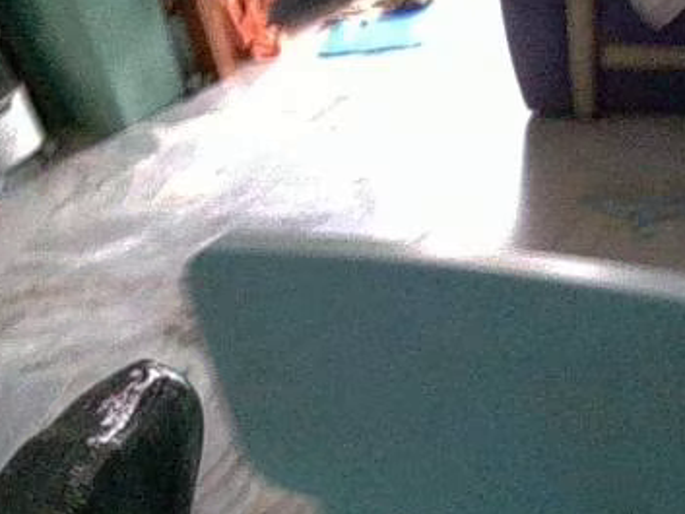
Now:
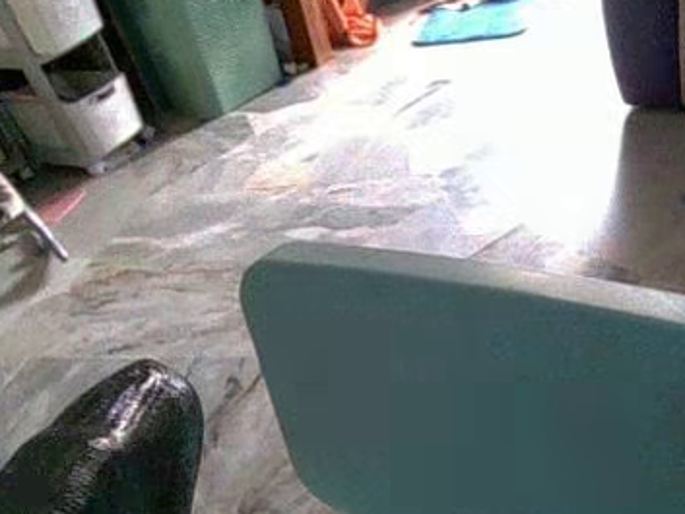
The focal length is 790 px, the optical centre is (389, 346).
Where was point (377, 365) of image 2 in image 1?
[322, 344]
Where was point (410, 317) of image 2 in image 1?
[353, 296]
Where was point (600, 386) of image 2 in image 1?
[530, 348]
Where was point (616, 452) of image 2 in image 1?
[546, 408]
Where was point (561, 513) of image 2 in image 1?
[498, 470]
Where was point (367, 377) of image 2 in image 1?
[312, 356]
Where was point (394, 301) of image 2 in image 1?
[338, 282]
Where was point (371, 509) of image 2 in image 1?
[318, 486]
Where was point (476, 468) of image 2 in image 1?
[418, 435]
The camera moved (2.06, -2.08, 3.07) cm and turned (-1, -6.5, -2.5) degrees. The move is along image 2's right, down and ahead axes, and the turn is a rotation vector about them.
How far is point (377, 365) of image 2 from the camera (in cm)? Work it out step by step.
Match in image 1: (322, 344)
Lens distortion: small
Without the rotation = (322, 344) rotated by (1, 6.5, 2.5) degrees = (412, 329)
Disparity in y = 329 - 365 = -36 px
Pixels from centre = 329 - 346 = -17 px
Depth = (focal length * move down - pixels from centre * move ahead) / disparity = (790 * (-2.08) - (-17) * 3.07) / (-36) = (-1643.2 - (-52.19)) / (-36) = -1591.01 / (-36) = 44.2 cm
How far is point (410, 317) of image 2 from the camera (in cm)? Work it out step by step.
Match in image 1: (353, 296)
Lens distortion: small
Without the rotation = (353, 296) rotated by (1, 6.5, 2.5) degrees = (445, 282)
Disparity in x = 445 - 410 = 35 px
Pixels from centre = 445 - 389 = 56 px
Depth = (focal length * move right - pixels from centre * move ahead) / disparity = (790 * 2.06 - 56 * 3.07) / 35 = (1627.4 - 171.92) / 35 = 1455.48 / 35 = 41.6 cm
